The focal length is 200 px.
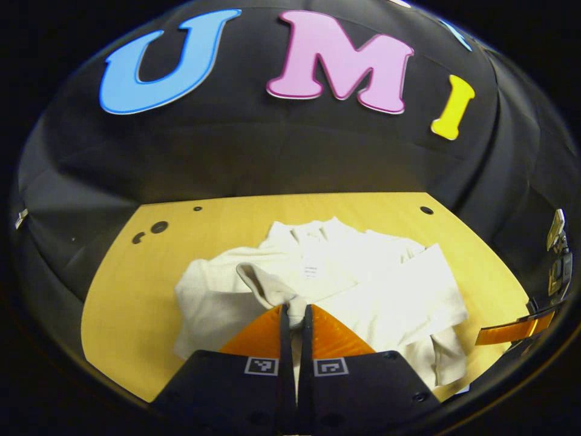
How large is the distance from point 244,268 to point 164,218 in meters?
0.47

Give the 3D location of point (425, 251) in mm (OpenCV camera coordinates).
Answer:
(310, 84, 360)

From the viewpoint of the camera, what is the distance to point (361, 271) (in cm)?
33.6

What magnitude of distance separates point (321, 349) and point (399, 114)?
0.57 metres

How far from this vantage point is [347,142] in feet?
1.47

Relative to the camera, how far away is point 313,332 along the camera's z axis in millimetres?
92

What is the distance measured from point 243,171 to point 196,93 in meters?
0.26

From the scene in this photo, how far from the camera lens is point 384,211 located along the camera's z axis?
54.9 cm

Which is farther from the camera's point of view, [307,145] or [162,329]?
[307,145]

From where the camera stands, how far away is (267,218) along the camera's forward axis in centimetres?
49.5

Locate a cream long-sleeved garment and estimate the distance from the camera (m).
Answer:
(372,272), 0.331 m

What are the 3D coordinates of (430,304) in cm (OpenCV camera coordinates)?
(25.3, 17.7, 25.0)

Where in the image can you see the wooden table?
(142, 315)

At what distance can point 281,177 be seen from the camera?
0.52 m

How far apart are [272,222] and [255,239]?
7.5cm

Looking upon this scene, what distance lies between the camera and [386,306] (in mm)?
263

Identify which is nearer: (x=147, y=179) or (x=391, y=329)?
(x=391, y=329)

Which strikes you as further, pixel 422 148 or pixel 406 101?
pixel 422 148

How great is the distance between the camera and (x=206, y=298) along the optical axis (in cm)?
26.1
